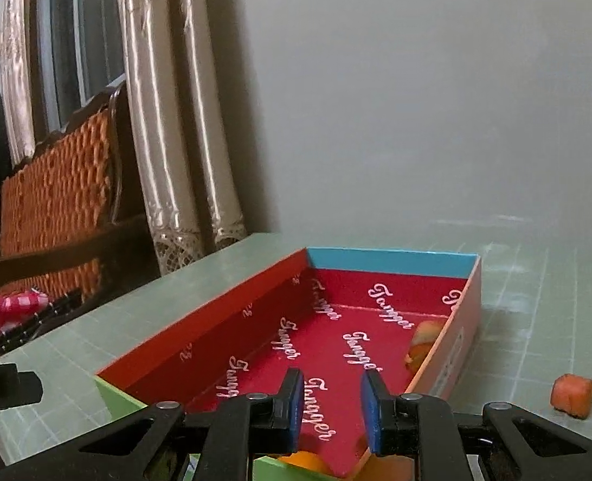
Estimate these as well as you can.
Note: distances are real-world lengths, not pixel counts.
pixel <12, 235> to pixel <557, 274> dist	198.5 cm
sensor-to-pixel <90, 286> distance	86.4 cm
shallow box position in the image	<225, 335>
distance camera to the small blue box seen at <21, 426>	Not visible
